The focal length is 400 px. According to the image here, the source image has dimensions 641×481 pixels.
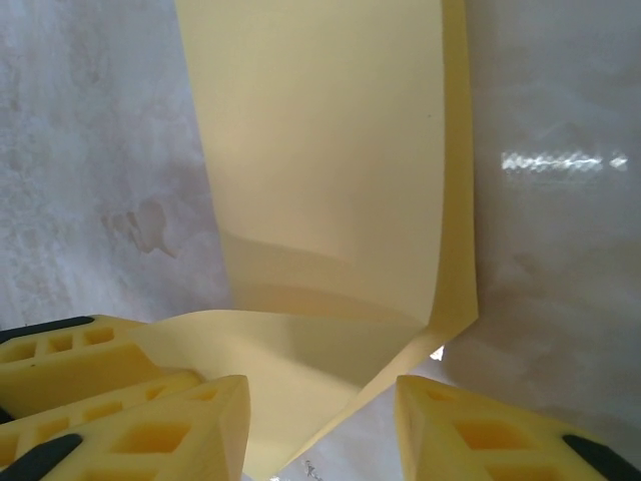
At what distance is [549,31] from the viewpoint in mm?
70

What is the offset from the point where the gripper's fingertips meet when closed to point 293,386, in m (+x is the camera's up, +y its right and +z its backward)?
(-0.005, -0.008, -0.019)

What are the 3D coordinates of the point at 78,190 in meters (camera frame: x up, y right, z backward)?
(0.032, -0.145, -0.234)

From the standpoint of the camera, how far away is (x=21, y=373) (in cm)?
11.7

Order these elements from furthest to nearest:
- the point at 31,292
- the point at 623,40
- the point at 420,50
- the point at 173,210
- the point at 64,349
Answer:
the point at 31,292
the point at 173,210
the point at 64,349
the point at 420,50
the point at 623,40

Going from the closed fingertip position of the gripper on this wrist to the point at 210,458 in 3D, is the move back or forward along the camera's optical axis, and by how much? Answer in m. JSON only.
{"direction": "back", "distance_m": 0.028}

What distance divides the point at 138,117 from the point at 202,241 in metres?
0.063

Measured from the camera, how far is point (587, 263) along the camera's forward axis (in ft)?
0.242

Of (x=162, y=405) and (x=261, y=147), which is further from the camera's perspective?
(x=261, y=147)

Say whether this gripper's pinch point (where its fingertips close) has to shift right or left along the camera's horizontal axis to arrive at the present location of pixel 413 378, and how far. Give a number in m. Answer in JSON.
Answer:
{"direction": "right", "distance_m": 0.020}

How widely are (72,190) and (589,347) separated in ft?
0.881

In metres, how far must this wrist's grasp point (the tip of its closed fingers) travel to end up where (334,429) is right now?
0.046

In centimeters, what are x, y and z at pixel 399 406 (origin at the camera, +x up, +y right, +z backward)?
(-3.6, 1.8, -8.8)

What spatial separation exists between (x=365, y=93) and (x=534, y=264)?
2.15 inches

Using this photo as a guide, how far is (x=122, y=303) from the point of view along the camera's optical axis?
0.227m

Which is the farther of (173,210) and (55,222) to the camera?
(55,222)

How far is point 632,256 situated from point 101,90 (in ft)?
0.697

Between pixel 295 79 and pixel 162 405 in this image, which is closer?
pixel 162 405

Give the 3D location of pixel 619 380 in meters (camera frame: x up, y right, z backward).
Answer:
(-0.026, 0.057, -0.074)

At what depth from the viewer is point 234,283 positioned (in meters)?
0.149

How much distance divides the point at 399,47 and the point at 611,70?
0.041m

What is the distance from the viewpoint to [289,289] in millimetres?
129

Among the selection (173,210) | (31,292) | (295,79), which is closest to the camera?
(295,79)

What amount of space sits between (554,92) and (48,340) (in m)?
0.163

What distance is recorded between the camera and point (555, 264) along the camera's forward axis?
0.077 metres

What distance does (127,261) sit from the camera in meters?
0.209

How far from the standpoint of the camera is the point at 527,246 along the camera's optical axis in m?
0.080
